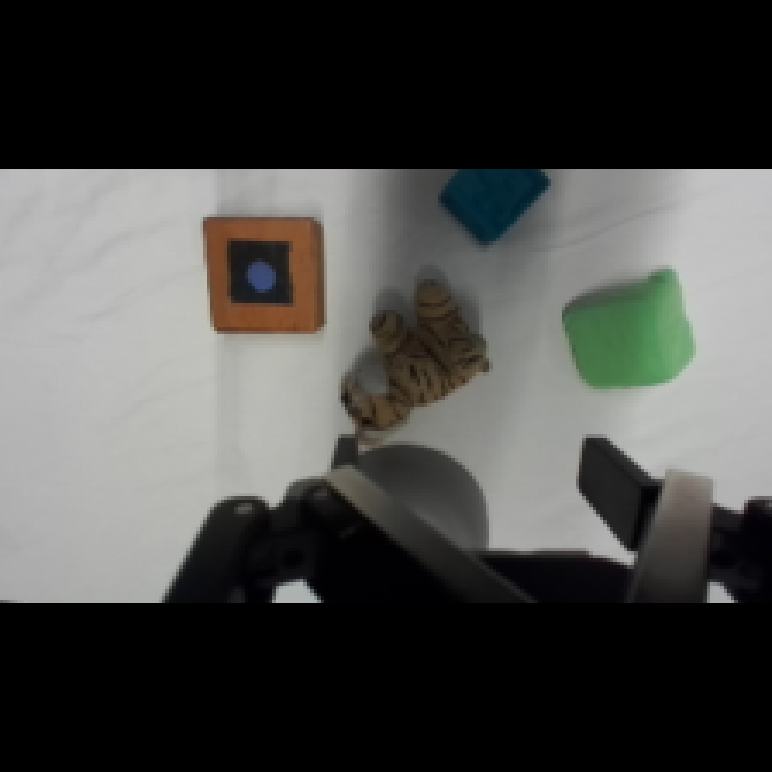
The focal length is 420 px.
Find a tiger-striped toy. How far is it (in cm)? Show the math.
Position in the image: (425, 367)
Edge pixels: (376, 322), (429, 402)
Size in pixels = sqrt((429 - 376)^2 + (402 - 322)^2) = 96 px
Actual size ≈ 7.8 cm
Distance from the camera = focal length * actual size / size in pixels = 420 * 7.8 / 96 = 34.1 cm
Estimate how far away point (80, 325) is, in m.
0.386
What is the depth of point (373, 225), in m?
0.360
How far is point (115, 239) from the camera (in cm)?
36.6
